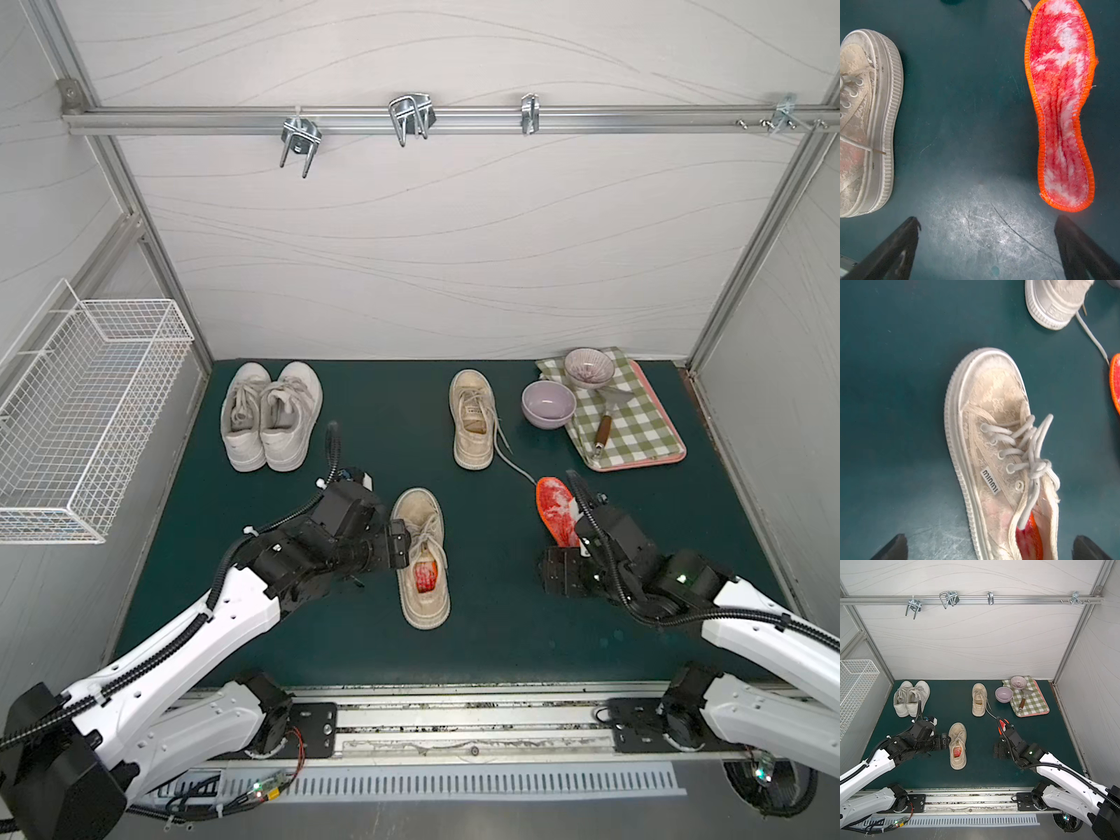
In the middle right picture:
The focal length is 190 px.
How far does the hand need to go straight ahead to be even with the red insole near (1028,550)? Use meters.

0.059

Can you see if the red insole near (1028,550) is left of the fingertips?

no

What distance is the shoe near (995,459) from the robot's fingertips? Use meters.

0.085

